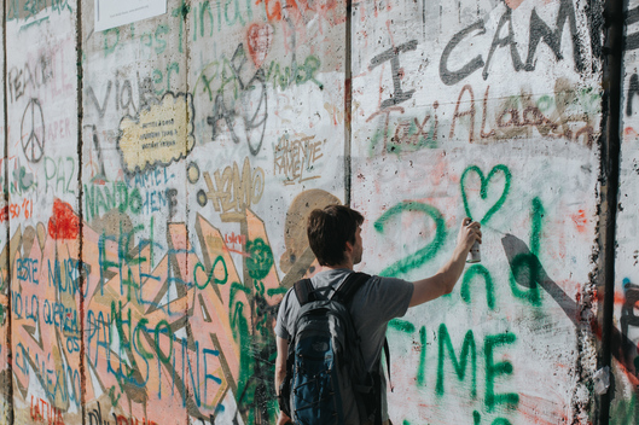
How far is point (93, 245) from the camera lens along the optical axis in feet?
17.2

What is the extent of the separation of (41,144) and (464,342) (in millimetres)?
4091

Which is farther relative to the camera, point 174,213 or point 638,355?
point 174,213

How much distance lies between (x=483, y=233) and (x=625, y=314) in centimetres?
69

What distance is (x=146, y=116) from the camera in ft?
15.9

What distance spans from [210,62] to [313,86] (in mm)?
892

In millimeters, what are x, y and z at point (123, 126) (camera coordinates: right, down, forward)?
(-1417, -623, 5002)

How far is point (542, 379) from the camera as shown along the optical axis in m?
2.96

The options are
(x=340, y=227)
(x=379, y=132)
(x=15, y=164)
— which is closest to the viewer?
(x=340, y=227)

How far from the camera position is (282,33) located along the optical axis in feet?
13.2

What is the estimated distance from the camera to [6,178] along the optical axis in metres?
6.21

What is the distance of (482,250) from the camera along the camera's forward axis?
317 cm

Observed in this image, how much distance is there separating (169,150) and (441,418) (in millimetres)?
2527

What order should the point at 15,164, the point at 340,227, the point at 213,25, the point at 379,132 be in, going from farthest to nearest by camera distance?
the point at 15,164, the point at 213,25, the point at 379,132, the point at 340,227

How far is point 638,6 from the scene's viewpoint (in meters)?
2.75

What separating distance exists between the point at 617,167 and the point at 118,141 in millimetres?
3496

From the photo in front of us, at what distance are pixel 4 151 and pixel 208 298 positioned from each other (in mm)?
3029

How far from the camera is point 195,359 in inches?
176

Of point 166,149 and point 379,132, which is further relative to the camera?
point 166,149

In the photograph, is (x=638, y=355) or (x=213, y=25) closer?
(x=638, y=355)

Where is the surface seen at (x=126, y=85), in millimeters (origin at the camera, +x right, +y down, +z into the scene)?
(-1390, -914, 4980)

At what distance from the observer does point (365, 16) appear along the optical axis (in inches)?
143

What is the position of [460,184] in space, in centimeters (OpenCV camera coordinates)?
(65, -13, 324)
